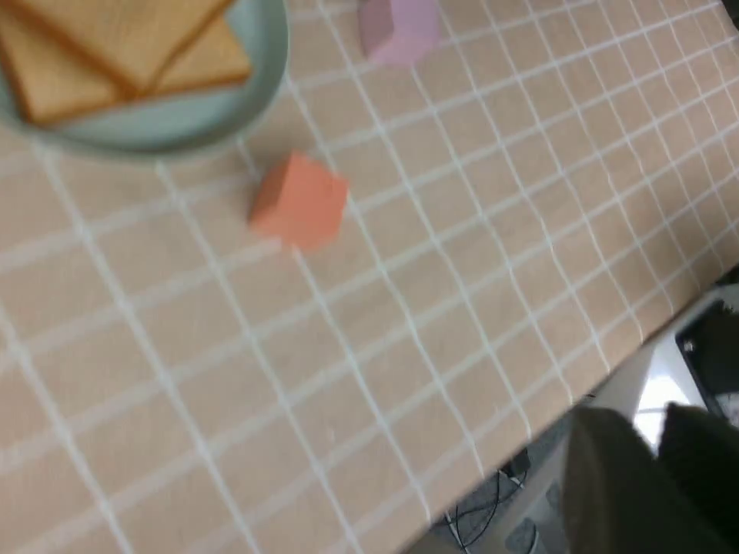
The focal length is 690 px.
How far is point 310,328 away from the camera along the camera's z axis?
0.367 m

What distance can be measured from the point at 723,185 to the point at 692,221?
7.5cm

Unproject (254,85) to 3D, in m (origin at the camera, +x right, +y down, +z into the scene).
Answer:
(-0.061, -0.101, 0.369)

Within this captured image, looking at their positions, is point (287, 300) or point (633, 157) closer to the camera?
point (287, 300)

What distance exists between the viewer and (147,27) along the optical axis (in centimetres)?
33.0

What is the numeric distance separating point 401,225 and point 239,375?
0.140 m

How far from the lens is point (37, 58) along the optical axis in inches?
11.76

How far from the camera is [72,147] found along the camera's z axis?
1.017 feet

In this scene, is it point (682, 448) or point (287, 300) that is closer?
point (682, 448)

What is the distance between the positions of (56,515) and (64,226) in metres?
0.122

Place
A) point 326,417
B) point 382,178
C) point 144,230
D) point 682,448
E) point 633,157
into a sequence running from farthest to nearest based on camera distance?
point 633,157
point 382,178
point 326,417
point 144,230
point 682,448

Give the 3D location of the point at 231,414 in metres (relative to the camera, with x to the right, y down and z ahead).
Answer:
(-0.066, 0.066, 0.332)

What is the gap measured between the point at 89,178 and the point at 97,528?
0.153 metres

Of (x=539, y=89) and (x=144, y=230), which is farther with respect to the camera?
(x=539, y=89)

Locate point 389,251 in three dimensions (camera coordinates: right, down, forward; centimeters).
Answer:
(1.2, -1.5, 40.9)

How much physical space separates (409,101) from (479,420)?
20.5 cm

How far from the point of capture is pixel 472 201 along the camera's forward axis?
457 millimetres

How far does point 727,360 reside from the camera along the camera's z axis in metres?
0.534

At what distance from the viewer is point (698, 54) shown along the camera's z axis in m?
0.677

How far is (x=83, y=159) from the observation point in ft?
1.047

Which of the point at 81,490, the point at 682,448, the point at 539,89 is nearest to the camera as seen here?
the point at 682,448

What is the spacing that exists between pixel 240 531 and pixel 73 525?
7.4 centimetres

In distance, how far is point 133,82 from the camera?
325mm
